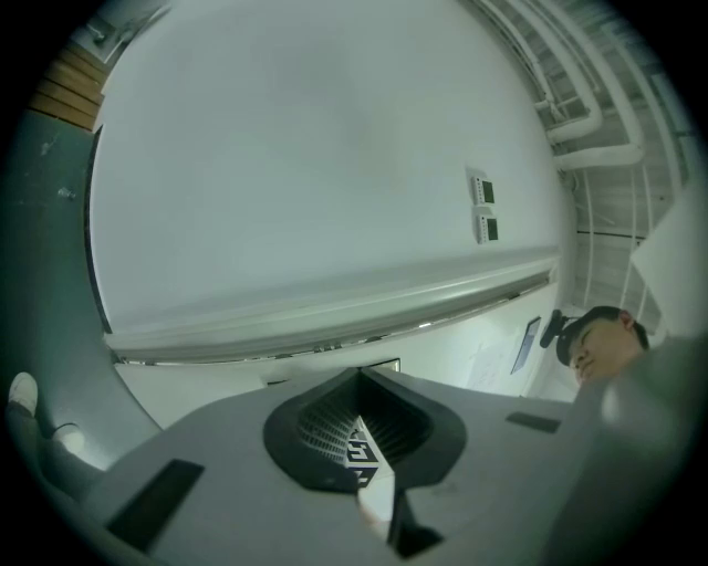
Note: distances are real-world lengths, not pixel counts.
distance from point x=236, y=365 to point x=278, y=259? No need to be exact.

11 inches

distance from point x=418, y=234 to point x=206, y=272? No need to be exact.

20 inches

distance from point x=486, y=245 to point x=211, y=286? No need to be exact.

29 inches

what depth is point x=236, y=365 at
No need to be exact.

13 inches

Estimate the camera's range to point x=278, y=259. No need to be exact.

13 inches

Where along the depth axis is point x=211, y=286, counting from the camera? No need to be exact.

12 inches

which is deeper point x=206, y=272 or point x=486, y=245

point x=486, y=245

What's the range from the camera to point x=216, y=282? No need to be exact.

12 inches

